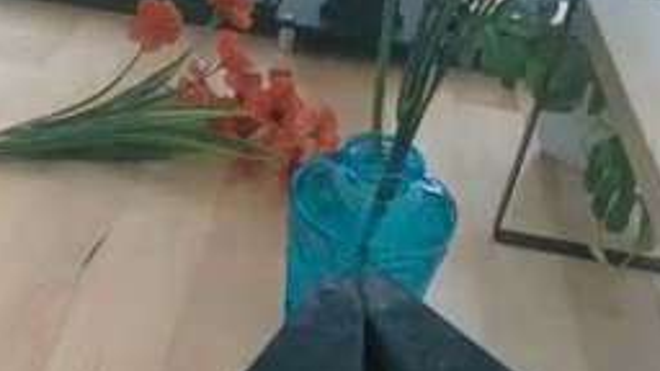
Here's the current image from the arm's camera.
The spot at (398, 341) vs the spot at (117, 238), which is nearer the lens?
The spot at (398, 341).
Find the real distance, not the image one, between the spot at (117, 238) and the spot at (148, 222).
2.0 centimeters.
From the camera's point of view, which is nearer: the spot at (612, 99) or the spot at (259, 19)?
The spot at (612, 99).
Which has the larger depth value, the spot at (583, 351) or the spot at (431, 261)?
The spot at (583, 351).
What depth would a depth sensor at the camera report for the spot at (148, 222)?
42.8 centimeters.
